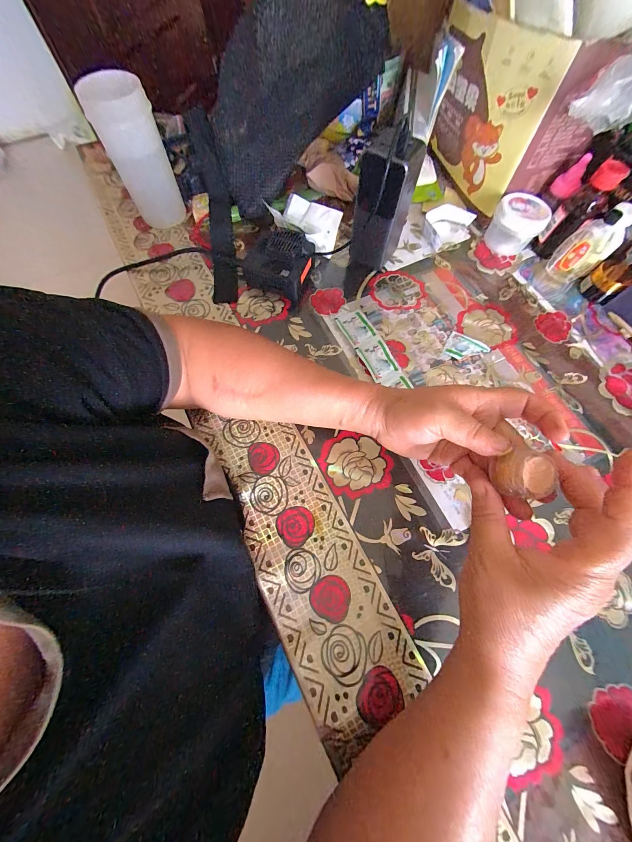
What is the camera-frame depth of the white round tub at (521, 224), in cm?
40.9
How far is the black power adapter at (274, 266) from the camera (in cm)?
38.4
